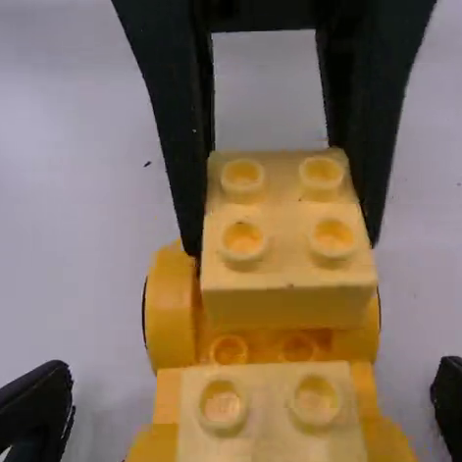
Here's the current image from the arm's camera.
- hand-cam up/down offset from the tool axis to the yellow block at pixel (288, 305): Up by 1.2 in.
- the little yellow toy car chassis at pixel (171, 309) left-right relation to gripper: Left.
- the little yellow toy car chassis at pixel (171, 309) distance from viewpoint: 3.6 in.
- up/down move to align with the pale-yellow four-stud brick at pixel (288, 250) (tool frame): Up by 1.6 in.
- vertical aim offset for the little yellow toy car chassis at pixel (171, 309), gripper frame: Up by 0.7 in.
- the pale-yellow four-stud brick at pixel (288, 250) distance to camera: 2.8 in.
